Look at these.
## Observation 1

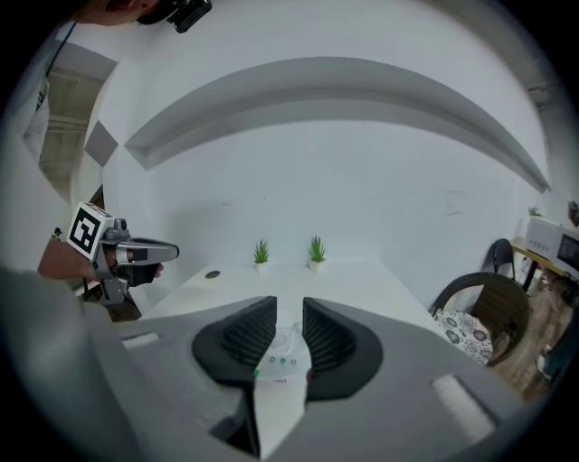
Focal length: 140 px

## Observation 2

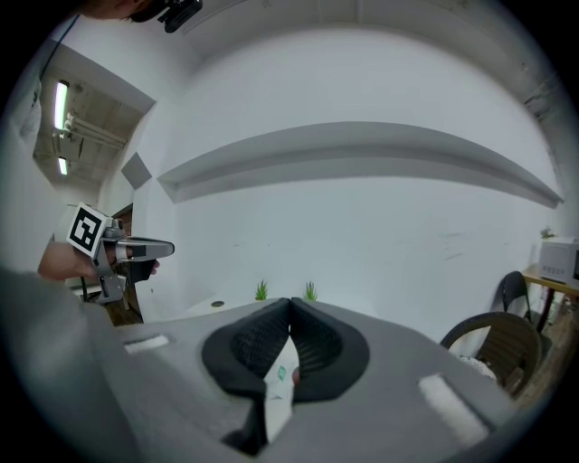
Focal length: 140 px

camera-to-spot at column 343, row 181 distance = 54.8 cm
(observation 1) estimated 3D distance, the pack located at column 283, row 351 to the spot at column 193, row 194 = 69.0 cm
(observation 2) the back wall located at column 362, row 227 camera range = 52.5 cm
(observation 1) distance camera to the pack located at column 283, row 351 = 17.9 cm
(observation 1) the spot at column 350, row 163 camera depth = 44.6 cm
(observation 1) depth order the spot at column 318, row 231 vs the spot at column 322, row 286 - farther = the spot at column 318, row 231
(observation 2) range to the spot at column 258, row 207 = 63.9 cm
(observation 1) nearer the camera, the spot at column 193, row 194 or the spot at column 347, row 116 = the spot at column 347, row 116
